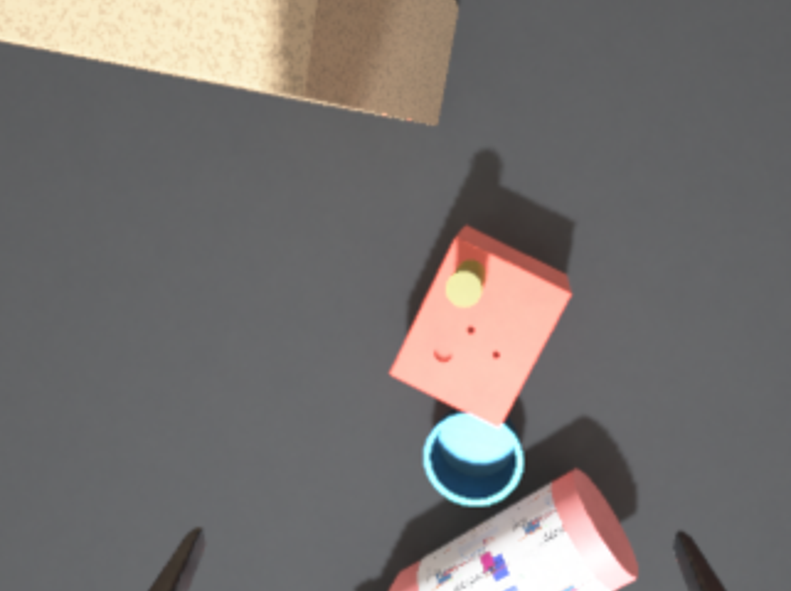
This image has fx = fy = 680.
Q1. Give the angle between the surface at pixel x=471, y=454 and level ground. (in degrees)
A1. 0

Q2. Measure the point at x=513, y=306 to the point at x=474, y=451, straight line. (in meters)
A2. 0.12

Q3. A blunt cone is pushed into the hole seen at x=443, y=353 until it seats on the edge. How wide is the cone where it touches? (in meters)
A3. 0.01

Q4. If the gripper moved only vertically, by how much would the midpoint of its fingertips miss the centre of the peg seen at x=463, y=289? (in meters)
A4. 0.02

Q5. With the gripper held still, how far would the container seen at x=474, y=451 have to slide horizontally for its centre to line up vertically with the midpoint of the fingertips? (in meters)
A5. 0.11

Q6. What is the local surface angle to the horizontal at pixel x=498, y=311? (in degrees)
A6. 0

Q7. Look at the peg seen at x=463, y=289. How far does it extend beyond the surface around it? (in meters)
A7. 0.04

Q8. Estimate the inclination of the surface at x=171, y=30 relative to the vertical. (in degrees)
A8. 90

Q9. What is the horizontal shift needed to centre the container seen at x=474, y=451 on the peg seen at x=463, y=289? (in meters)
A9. 0.11

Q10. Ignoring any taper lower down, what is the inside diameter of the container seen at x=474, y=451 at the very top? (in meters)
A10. 0.05

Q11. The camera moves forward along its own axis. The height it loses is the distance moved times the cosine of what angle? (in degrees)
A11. 17

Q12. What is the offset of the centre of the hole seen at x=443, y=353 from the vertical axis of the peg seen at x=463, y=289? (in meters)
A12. 0.05

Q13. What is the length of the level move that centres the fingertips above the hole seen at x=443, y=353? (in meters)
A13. 0.05

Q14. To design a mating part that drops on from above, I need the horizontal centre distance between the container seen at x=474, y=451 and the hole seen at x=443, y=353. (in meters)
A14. 0.07

